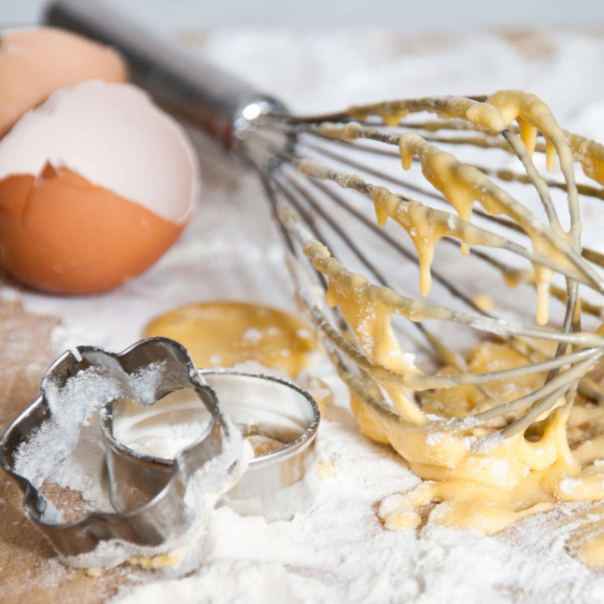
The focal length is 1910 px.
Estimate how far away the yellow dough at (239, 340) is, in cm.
37.3
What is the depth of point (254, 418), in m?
0.324
